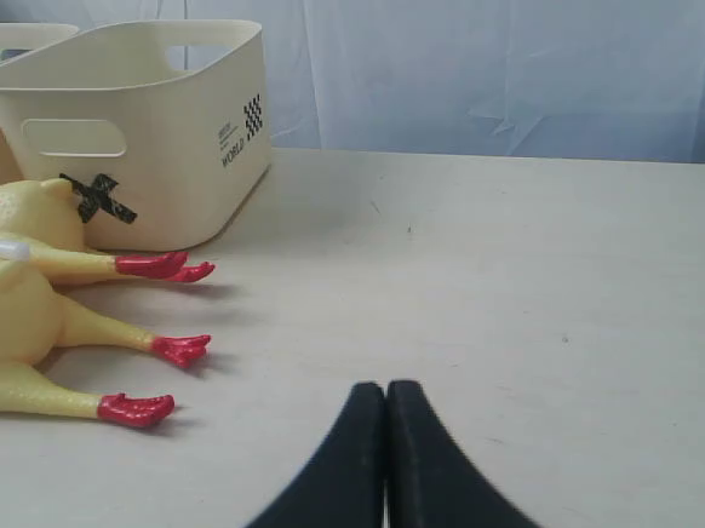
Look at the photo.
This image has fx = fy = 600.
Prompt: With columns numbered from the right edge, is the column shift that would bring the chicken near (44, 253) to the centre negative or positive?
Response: Negative

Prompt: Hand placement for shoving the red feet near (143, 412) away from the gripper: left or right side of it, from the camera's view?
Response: Right

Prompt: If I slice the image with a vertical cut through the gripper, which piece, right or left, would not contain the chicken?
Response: Right

